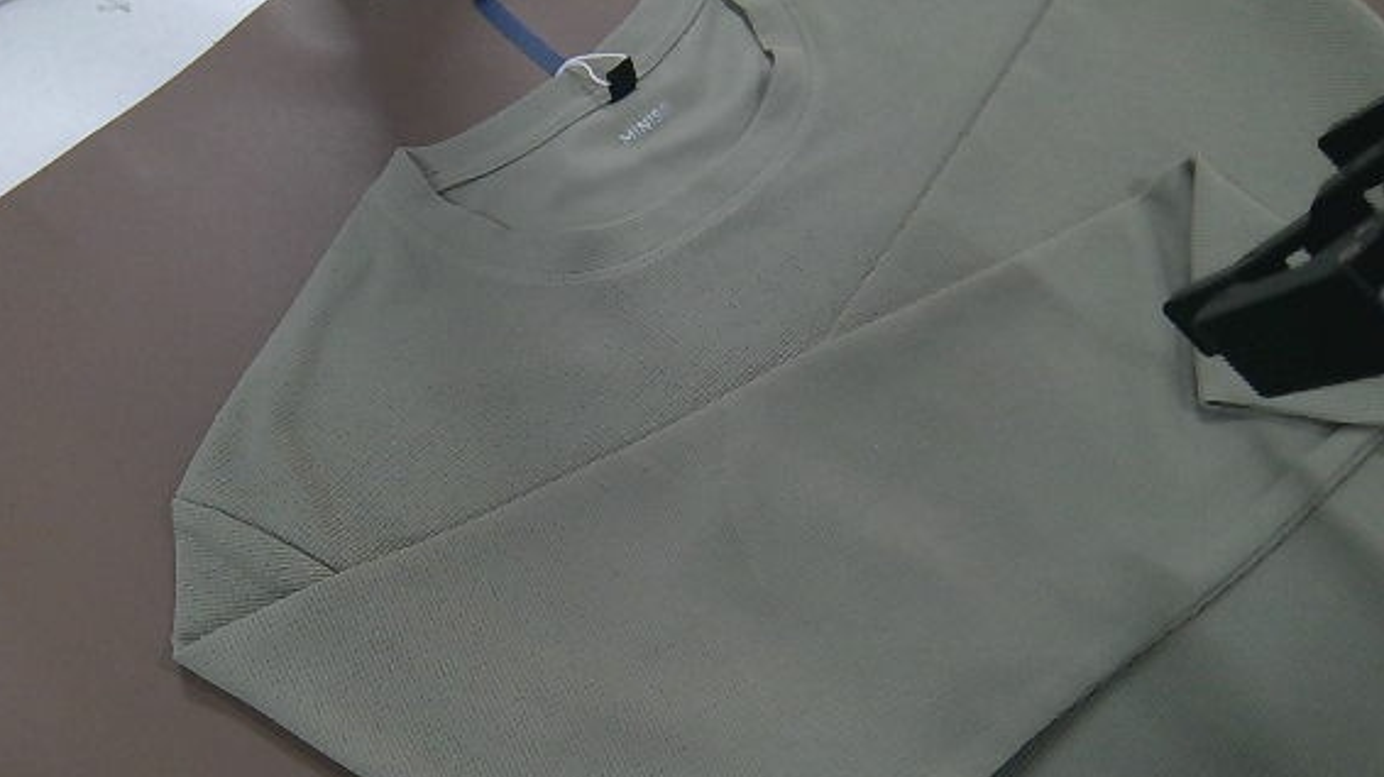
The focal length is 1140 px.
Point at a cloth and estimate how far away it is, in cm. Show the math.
Pixel: (720, 450)
Opposite edges: (394, 158), (1170, 636)
Size in the image = sqrt((1170 - 394)**2 + (636 - 158)**2) = 911 px
Real size ~ 34.2 cm
Distance = focal length * real size / size in the image = 1140 * 34.2 / 911 = 42.8 cm
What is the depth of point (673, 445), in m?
0.413
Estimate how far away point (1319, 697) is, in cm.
37.6
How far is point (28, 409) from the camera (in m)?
0.420
